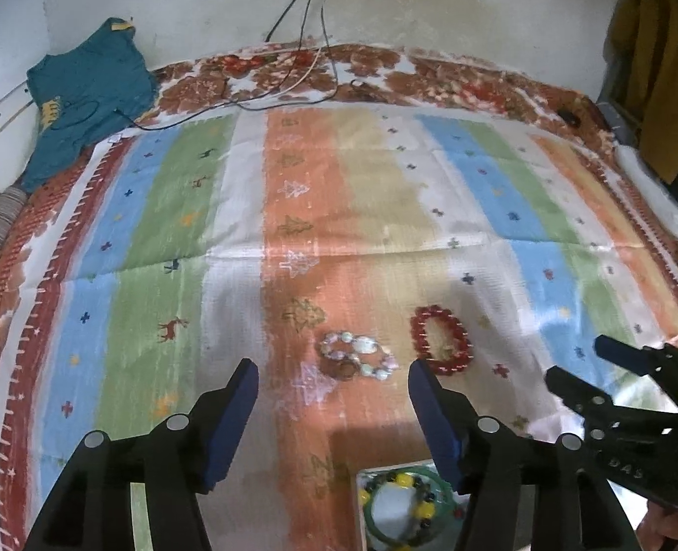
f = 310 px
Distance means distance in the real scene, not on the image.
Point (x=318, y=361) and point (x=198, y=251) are 19 centimetres apart.
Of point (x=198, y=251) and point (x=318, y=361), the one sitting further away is point (x=198, y=251).
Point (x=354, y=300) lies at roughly 31 centimetres from the camera.
